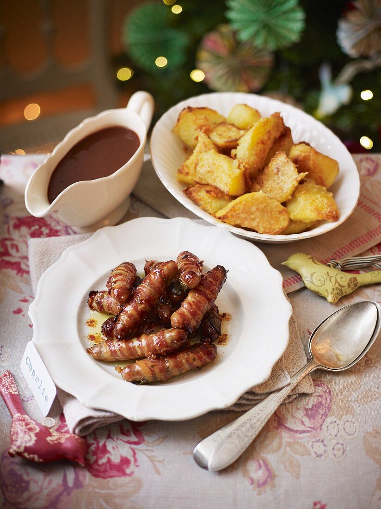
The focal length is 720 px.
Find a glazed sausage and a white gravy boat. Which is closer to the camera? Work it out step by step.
Glazed sausage: at (168, 364), depth ~ 69.3 cm
White gravy boat: at (95, 192), depth ~ 81.3 cm
Compare the depths: 69.3 < 81.3
Closer: glazed sausage
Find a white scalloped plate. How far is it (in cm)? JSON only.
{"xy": [187, 388], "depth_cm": 68.8}
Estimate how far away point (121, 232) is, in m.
0.833
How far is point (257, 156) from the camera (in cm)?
85.2
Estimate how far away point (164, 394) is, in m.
0.682
